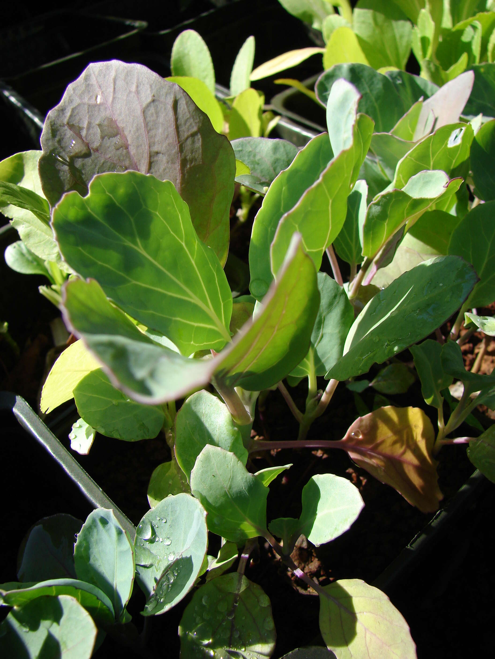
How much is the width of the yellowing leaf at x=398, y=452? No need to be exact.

2 cm

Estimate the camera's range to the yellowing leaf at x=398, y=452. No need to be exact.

19 cm

